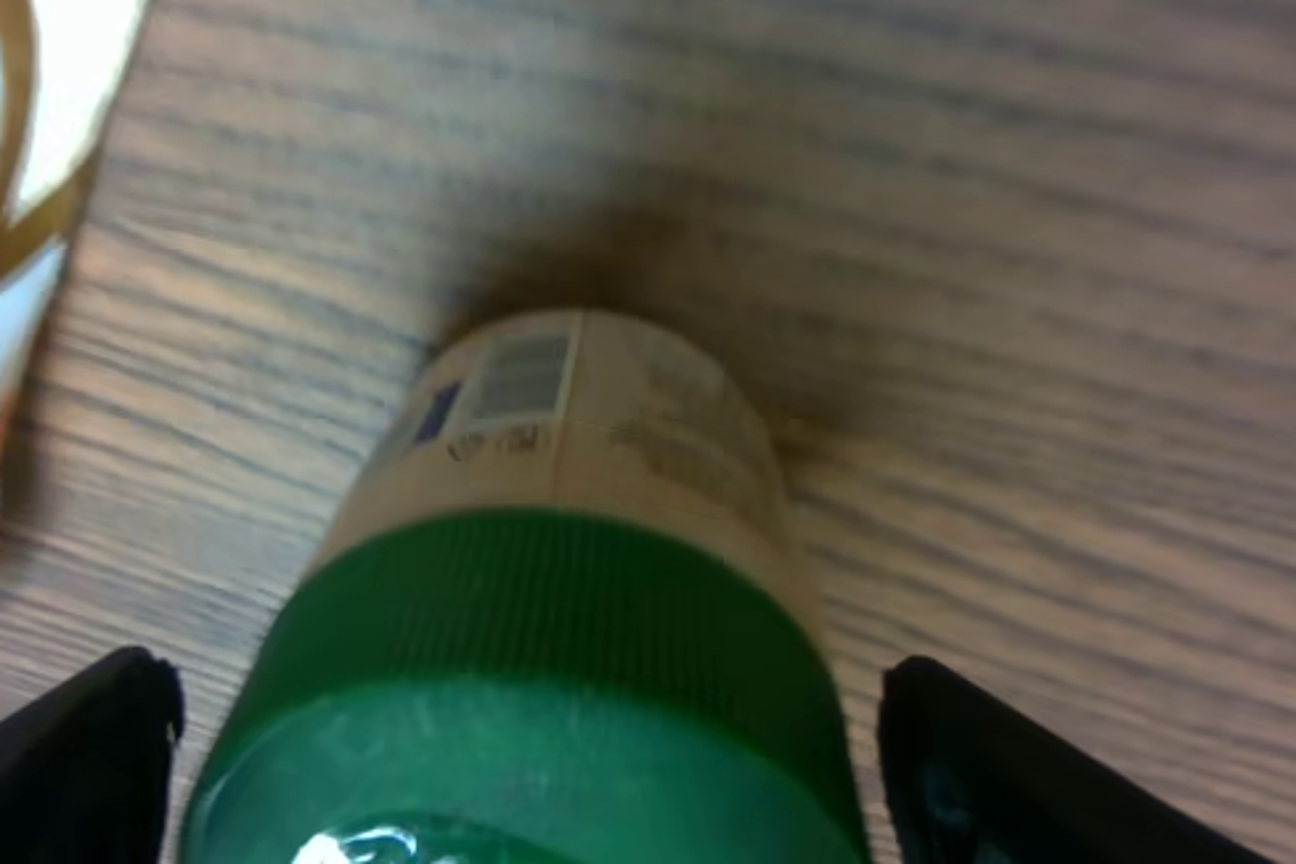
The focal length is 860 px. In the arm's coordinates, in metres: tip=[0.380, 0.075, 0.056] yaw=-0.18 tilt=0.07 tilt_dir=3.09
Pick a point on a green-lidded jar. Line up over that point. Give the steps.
Green-lidded jar: pixel (539, 693)
Spot straight below the gripper: (572, 432)
Offset right in the image: about 0.001 m
Offset up in the image: about 0.023 m (measured parallel to the ground, though from here the point appears below the landing spot)
Image right, in the arm's axes = (cos(yaw), sin(yaw)) = (cos(-0.18), sin(-0.18)) = (0.984, -0.179)
Image up, in the arm's axes = (-sin(yaw), cos(yaw)) = (0.179, 0.984)
Move = offset right * image right + offset up * image up = 0.001 * (0.984, -0.179) + 0.023 * (0.179, 0.984) = (0.005, 0.022) m
Target = tip + move = (0.380, 0.075) + (0.005, 0.022) = (0.385, 0.097) m
Distance to move = sqrt(0.005^2 + 0.022^2) = 0.023 m
Lined up before the move (within 0.02 m)? 0.023 >= 0.02, so no
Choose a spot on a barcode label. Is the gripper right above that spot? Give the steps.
Barcode label: pixel (515, 396)
Spot straight below the gripper: (572, 432)
Offset right in the image: about -0.006 m
Offset up in the image: about 0.025 m
Image right, in the arm's axes = (cos(yaw), sin(yaw)) = (cos(-0.18), sin(-0.18)) = (0.984, -0.179)
Image up, in the arm's axes = (-sin(yaw), cos(yaw)) = (0.179, 0.984)
Move = offset right * image right + offset up * image up = -0.006 * (0.984, -0.179) + 0.025 * (0.179, 0.984) = (-0.001, 0.026) m
Target = tip + move = (0.380, 0.075) + (-0.001, 0.026) = (0.379, 0.101) m
Distance to move = sqrt((-0.001)^2 + 0.026^2) = 0.026 m
Lined up (within 0.02 m)? 0.026 >= 0.02, so no
